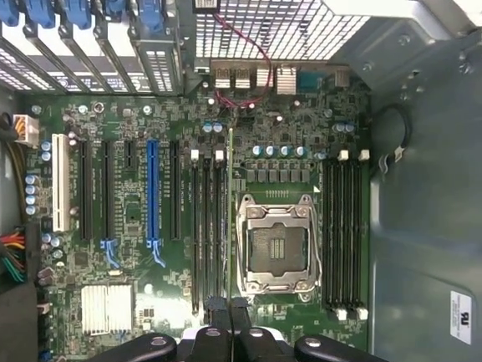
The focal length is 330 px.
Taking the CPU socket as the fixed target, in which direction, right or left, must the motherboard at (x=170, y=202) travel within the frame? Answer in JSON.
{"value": "right"}

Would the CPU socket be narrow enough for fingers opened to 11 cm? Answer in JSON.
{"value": true}

